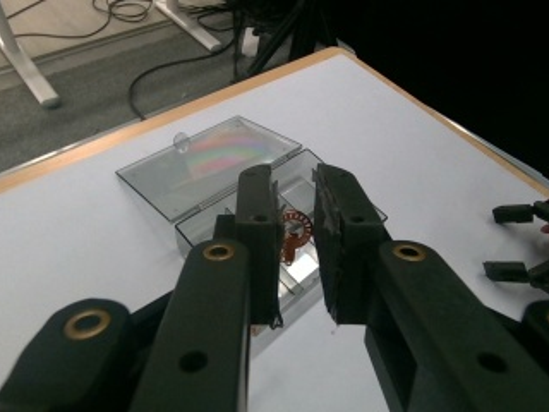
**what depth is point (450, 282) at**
about 2.6 inches

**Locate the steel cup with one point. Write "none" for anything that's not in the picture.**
none

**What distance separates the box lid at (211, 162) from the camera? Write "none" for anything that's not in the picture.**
about 16.8 inches

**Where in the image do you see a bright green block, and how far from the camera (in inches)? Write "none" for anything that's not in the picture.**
none

